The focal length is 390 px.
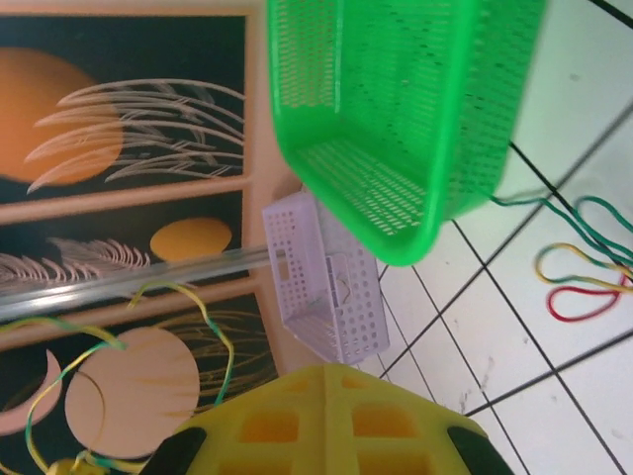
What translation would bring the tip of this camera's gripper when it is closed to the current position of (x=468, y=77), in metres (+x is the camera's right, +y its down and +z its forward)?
(0.083, -0.126, 0.123)

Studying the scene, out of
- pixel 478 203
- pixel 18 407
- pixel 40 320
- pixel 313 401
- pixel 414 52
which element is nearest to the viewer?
pixel 313 401

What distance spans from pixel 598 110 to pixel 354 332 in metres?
0.380

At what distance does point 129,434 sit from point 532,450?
70.5 centimetres

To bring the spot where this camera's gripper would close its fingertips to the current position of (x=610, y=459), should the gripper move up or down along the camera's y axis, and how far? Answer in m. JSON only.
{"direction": "down", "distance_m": 0.119}

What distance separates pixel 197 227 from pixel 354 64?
51.4cm

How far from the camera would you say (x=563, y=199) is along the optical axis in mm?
270

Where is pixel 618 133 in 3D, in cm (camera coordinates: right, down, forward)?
(18.0, -6.4, 23.0)

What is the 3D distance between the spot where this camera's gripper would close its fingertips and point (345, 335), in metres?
0.444

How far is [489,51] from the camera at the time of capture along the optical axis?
0.768 ft

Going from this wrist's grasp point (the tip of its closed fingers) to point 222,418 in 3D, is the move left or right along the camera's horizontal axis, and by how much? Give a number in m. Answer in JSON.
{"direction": "left", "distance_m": 0.018}

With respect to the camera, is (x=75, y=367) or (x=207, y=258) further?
(x=207, y=258)

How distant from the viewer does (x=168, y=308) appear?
35.43 inches

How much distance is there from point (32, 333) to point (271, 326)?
504 millimetres

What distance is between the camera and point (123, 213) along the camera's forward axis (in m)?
0.754

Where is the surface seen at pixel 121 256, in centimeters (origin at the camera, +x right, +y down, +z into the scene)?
(-42.8, 3.3, 85.3)

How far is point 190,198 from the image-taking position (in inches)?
30.82

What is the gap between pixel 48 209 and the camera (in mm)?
684

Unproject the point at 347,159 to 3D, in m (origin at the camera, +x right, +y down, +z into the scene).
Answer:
(0.039, -0.101, 0.482)

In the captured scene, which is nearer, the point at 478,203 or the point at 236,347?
the point at 478,203

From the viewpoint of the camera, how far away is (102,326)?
84.9 centimetres

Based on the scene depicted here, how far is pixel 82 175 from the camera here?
0.652 m

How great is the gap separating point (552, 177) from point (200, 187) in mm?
634

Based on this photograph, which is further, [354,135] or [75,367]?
[75,367]

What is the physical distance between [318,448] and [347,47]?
0.533 metres

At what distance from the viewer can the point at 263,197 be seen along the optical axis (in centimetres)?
85.3

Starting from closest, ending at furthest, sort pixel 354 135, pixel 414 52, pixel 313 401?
pixel 313 401 → pixel 414 52 → pixel 354 135
